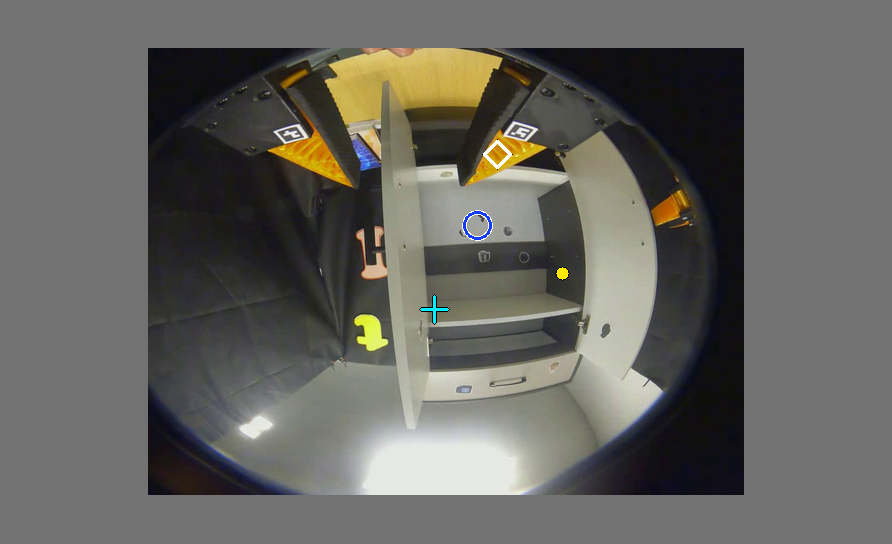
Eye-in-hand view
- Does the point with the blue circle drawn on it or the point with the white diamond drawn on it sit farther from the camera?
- the point with the blue circle drawn on it
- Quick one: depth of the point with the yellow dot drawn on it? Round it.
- ~23 inches
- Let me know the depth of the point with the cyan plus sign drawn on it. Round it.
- ~23 inches
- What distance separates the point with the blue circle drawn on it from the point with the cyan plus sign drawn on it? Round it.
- ~15 inches
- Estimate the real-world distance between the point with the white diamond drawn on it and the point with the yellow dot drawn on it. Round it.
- ~24 inches
